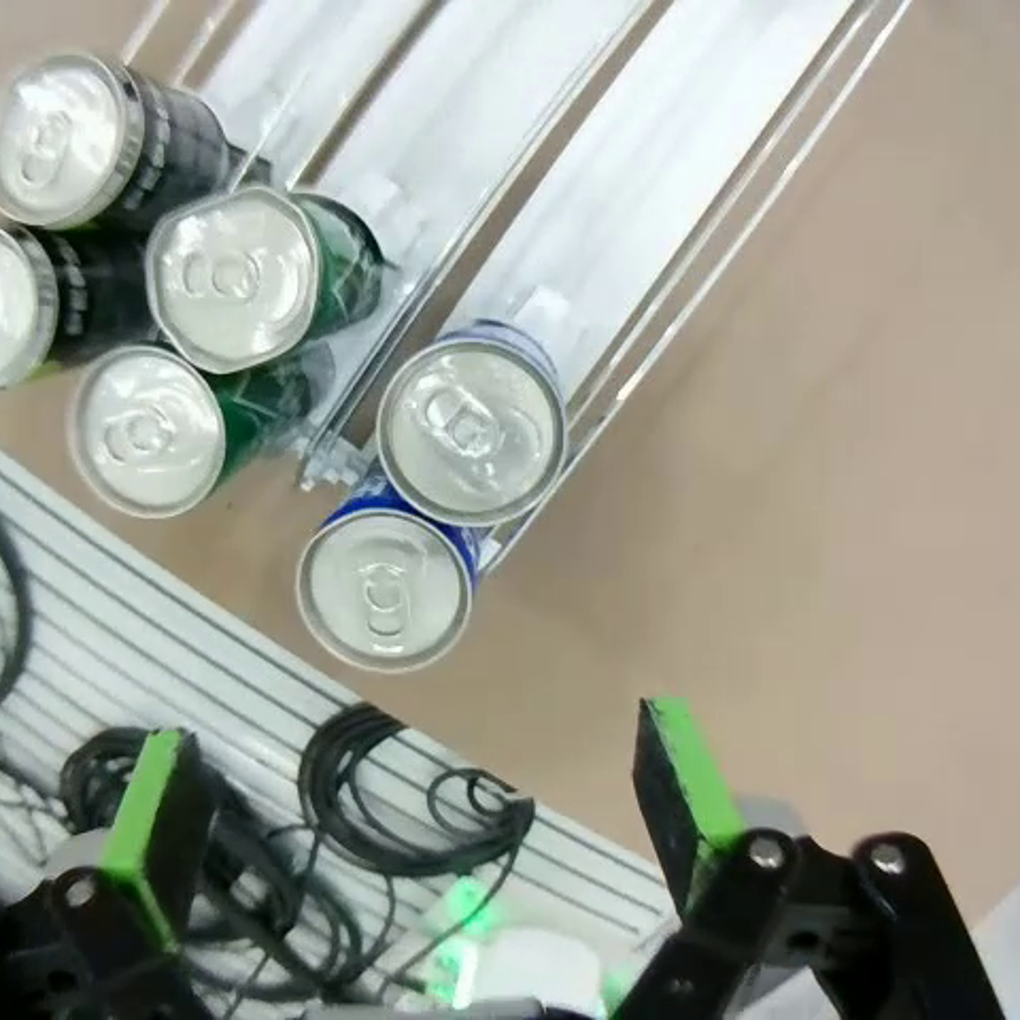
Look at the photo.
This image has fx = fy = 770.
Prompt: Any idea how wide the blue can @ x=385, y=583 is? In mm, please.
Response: 50

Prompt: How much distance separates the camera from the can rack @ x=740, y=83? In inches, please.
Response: 11.1

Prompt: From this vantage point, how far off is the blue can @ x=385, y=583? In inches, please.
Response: 8.7

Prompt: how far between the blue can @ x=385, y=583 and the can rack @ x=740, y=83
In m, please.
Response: 0.261

